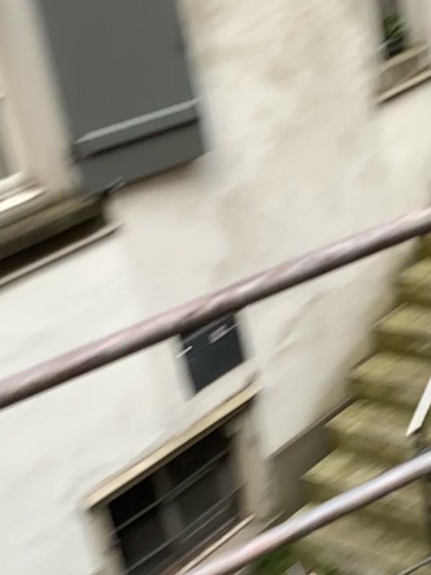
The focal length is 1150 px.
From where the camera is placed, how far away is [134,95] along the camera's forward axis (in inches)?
200

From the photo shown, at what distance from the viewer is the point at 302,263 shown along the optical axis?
144cm

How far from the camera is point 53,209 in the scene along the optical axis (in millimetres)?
4829

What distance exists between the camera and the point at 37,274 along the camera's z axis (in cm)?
488

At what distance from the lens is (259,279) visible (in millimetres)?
1397

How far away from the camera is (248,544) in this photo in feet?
4.63

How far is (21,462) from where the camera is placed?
16.2 ft

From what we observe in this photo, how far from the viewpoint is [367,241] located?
4.54 feet

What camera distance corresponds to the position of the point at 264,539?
1405mm
